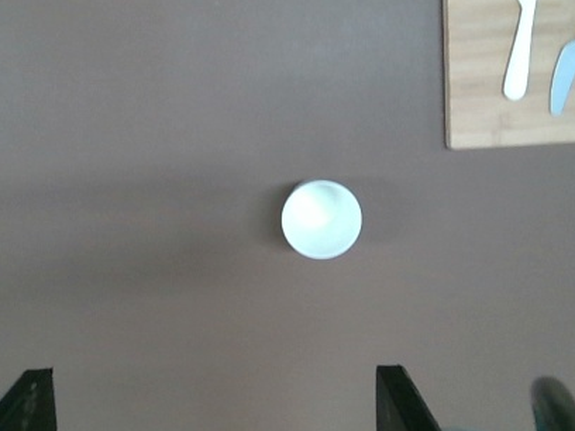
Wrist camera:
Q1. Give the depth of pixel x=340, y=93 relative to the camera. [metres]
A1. 0.586 m

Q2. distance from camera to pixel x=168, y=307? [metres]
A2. 0.634 m

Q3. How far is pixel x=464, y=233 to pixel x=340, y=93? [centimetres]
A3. 20.9 cm

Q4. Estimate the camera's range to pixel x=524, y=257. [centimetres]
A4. 63.3 cm

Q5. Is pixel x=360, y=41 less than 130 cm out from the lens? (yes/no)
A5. yes

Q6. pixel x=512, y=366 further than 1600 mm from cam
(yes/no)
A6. no

